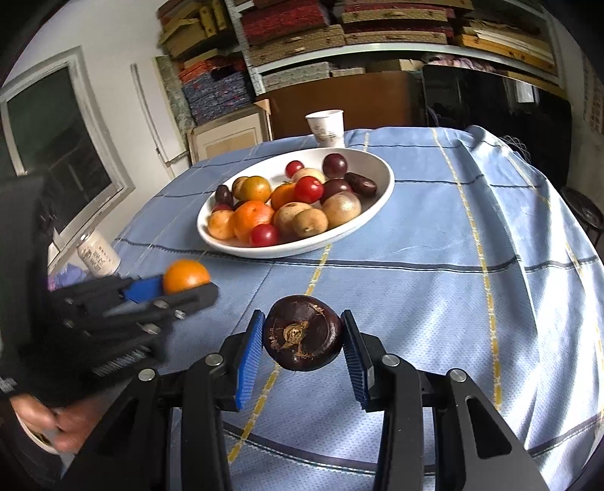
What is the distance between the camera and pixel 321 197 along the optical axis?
0.238m

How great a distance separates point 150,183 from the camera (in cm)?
122.5

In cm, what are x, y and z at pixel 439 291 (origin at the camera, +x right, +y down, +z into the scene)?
(11.3, 2.8, 16.7)

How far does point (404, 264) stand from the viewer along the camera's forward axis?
198 mm

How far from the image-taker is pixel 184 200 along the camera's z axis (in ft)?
1.487

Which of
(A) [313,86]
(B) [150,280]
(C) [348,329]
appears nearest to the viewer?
(C) [348,329]

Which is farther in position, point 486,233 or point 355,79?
point 355,79

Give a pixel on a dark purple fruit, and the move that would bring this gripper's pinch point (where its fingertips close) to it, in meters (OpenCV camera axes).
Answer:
(302, 337), offset (-0.002, 0.002, -0.022)

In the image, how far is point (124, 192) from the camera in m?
1.091

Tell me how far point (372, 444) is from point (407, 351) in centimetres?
6.9

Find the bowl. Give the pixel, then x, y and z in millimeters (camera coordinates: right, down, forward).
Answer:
[370, 215], at (62, -39, 207)

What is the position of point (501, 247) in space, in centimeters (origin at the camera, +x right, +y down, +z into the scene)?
(19.5, -1.0, 16.8)

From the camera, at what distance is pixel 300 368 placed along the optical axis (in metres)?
0.102

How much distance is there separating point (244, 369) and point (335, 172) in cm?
29.4

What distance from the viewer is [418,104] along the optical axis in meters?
0.893

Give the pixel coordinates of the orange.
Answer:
[187, 275]

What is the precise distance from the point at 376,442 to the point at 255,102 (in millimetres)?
1495

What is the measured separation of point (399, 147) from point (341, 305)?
0.375 m

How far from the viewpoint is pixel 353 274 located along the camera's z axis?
0.673ft

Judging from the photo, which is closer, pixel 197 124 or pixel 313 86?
pixel 313 86
